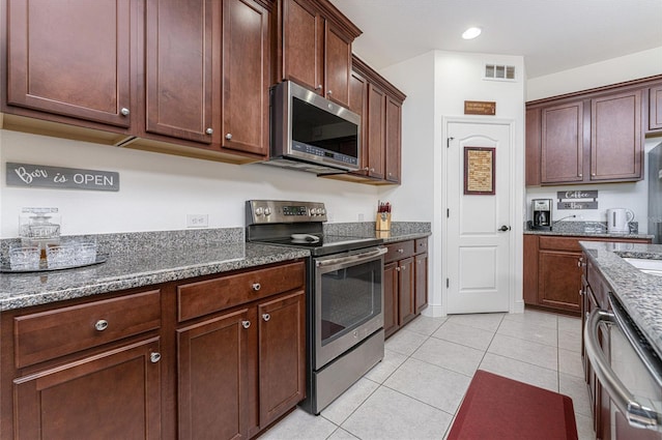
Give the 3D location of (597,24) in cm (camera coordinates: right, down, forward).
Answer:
(248, -182, 273)

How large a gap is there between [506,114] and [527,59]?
0.73 metres

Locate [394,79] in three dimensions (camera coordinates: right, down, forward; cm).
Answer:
(76, -170, 354)

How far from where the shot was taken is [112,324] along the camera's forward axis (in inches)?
36.6

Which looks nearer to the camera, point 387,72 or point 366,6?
point 366,6

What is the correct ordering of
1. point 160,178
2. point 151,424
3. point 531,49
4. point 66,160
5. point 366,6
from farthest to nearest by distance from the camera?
1. point 531,49
2. point 366,6
3. point 160,178
4. point 66,160
5. point 151,424

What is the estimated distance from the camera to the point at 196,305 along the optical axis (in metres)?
1.14

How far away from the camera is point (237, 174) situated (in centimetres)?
204

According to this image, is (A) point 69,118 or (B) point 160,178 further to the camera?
(B) point 160,178

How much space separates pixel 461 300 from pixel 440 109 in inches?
84.0

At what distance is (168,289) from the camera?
1068 mm

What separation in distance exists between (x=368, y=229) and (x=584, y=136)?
2608 millimetres

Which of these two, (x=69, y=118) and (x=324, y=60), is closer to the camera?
(x=69, y=118)

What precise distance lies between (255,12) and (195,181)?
3.49 feet

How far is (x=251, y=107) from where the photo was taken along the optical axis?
1726 mm

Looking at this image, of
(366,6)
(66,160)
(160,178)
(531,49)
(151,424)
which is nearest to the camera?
(151,424)

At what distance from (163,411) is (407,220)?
289 centimetres

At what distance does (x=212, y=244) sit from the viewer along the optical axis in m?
1.82

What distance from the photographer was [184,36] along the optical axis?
1.41m

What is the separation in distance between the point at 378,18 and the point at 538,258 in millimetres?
3014

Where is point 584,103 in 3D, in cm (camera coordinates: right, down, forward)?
(281, -130, 325)

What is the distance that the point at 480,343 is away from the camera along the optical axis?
2552 millimetres

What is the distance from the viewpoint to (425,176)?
329 centimetres
